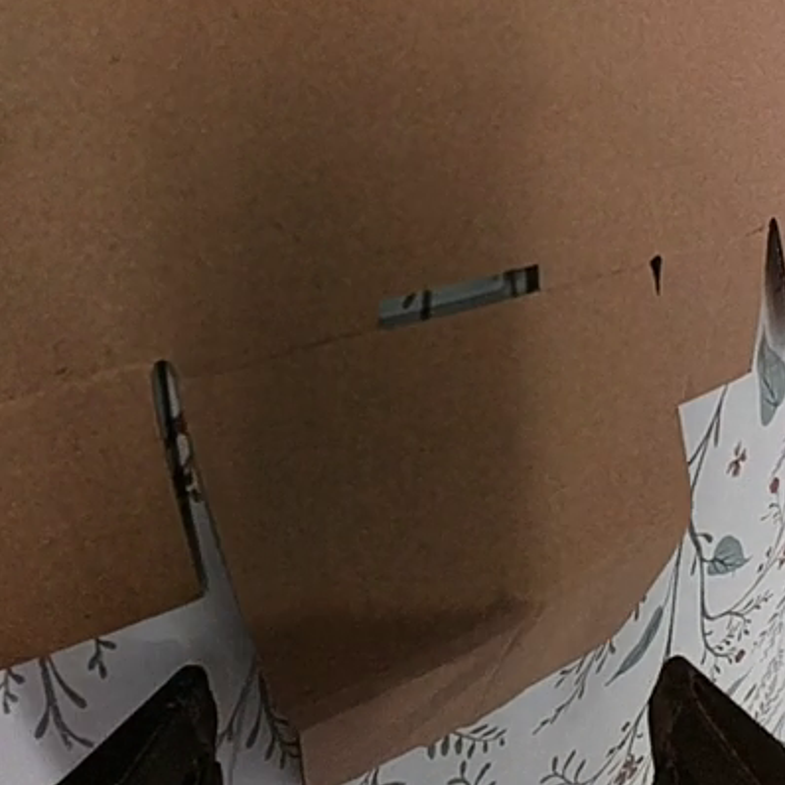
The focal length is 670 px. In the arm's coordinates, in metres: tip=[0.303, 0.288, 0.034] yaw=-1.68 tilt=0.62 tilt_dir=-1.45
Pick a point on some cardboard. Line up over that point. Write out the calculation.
Cardboard: pixel (117, 131)
Where the gripper would land: (380, 649)
Error right in the image ≈ -0.027 m
Error up in the image ≈ 0.083 m
Image right, in the arm's axes = (cos(yaw), sin(yaw)) = (cos(-1.68), sin(-1.68)) = (-0.109, -0.994)
Image up, in the arm's axes = (-sin(yaw), cos(yaw)) = (0.994, -0.109)
Move = error right × image right + error up × image up = -0.027 × (-0.109, -0.994) + 0.083 × (0.994, -0.109) = (0.085, 0.018) m
New position = tip + move = (0.303, 0.288) + (0.085, 0.018) = (0.388, 0.306) m
Distance to move = √(0.085² + 0.018²) = 0.087 m
Lined up before the move (within 0.02 m)? 0.087 ≥ 0.02, so no
